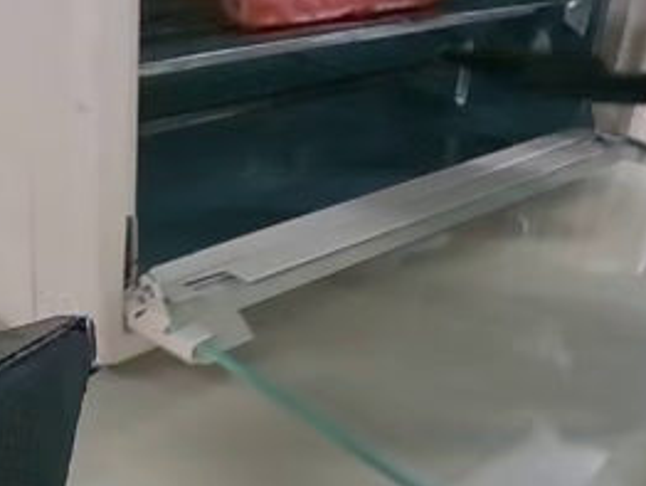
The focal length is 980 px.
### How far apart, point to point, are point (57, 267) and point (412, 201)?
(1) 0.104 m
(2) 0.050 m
(1) 0.104 m

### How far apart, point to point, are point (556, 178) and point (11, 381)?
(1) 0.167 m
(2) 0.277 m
(2) 0.277 m

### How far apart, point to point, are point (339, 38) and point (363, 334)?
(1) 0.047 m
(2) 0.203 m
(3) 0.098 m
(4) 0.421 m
(3) 0.098 m

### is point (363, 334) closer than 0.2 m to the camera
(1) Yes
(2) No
(2) No

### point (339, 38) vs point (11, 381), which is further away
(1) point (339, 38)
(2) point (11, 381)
(1) point (339, 38)

